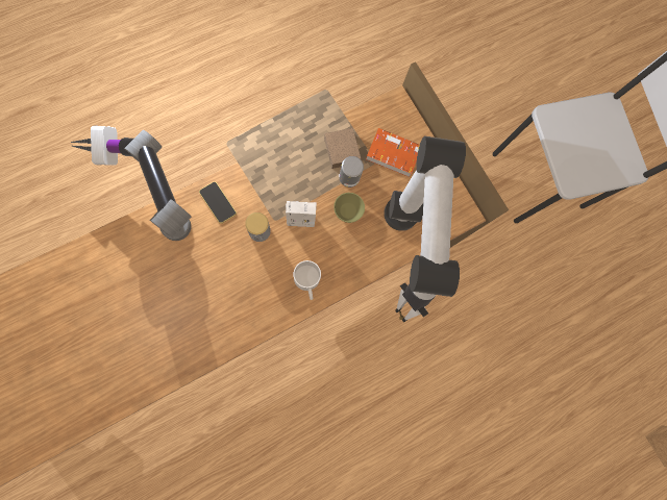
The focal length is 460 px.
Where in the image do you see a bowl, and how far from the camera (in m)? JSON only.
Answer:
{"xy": [349, 207], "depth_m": 1.601}

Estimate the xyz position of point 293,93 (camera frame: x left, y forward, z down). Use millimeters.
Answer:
(214, 2444, -838)

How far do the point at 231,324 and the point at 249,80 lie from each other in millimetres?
1491

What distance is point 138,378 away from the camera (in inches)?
56.67

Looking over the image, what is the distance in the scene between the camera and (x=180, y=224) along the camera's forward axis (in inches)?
50.22

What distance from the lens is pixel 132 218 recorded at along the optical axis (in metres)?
1.542

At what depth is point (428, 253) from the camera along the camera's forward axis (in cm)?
112.6

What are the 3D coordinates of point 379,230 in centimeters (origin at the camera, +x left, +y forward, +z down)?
(-16.2, 159.6, -6.7)

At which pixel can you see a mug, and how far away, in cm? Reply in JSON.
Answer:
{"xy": [306, 276], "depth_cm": 154.1}

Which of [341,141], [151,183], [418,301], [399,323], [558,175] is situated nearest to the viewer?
[418,301]

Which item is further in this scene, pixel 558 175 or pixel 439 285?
pixel 558 175

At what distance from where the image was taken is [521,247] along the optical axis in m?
2.361

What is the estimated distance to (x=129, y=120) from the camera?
92.35 inches

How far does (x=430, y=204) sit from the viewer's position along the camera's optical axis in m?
1.135

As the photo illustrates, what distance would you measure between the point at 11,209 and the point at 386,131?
1846mm

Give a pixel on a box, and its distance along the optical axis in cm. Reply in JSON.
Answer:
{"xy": [300, 214], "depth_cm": 142.9}

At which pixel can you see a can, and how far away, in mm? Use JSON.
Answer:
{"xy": [350, 171], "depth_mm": 1516}

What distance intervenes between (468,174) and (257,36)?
153.7 cm

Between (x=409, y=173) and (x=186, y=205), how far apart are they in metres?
0.783

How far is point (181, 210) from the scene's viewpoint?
49.73 inches

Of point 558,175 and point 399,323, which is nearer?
point 558,175
